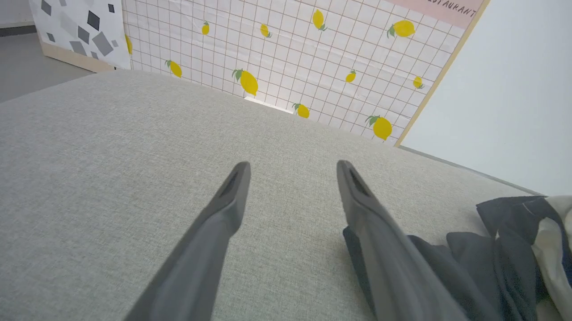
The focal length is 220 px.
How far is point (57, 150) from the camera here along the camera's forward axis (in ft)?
0.730

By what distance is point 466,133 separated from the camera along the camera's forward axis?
38.36 inches

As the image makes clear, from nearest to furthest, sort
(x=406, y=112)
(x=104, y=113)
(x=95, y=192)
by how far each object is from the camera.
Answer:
(x=95, y=192), (x=104, y=113), (x=406, y=112)

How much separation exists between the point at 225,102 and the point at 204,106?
4.3 cm

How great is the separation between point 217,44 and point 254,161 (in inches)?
29.19

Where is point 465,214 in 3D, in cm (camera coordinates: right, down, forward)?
(25.2, 8.5, 29.8)

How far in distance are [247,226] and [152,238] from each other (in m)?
0.077

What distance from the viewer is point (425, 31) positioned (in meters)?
0.675

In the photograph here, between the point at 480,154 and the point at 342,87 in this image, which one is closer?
the point at 342,87

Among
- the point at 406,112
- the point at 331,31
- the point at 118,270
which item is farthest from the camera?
the point at 406,112

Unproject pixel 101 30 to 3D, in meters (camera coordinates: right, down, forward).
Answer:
(-0.774, -0.520, 0.901)

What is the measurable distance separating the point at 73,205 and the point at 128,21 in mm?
1000

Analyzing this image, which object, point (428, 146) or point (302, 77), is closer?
point (302, 77)

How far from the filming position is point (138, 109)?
31.2cm

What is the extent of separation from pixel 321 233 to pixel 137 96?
34.0cm

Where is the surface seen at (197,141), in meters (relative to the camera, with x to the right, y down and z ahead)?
(-0.112, -0.016, 0.284)

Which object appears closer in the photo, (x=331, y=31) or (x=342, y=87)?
(x=331, y=31)

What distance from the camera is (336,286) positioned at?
179 millimetres

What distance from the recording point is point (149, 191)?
209 mm

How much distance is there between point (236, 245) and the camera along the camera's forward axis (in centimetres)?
18.7

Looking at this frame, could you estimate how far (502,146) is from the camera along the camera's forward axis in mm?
968

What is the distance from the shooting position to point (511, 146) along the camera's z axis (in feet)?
3.150

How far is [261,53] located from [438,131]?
0.856 meters
